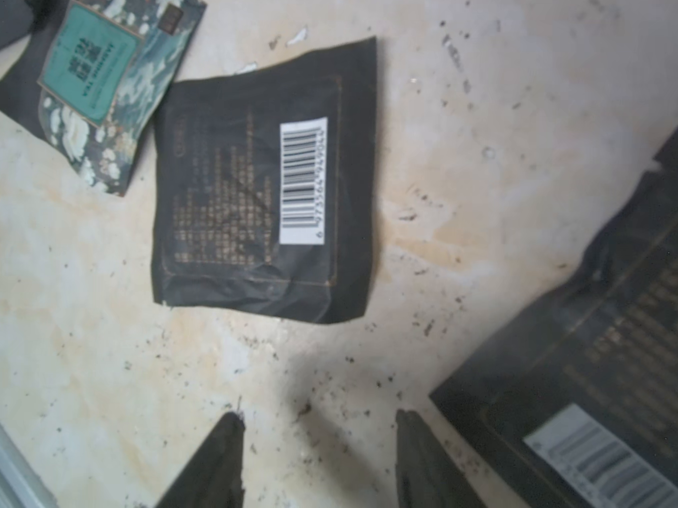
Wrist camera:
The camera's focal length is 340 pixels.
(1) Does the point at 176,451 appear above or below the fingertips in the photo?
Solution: below
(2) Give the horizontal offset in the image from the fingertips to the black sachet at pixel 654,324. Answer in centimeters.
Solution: 7.4 cm to the right
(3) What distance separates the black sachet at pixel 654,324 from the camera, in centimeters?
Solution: about 7.5 cm
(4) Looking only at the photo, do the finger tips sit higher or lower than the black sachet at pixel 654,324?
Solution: lower
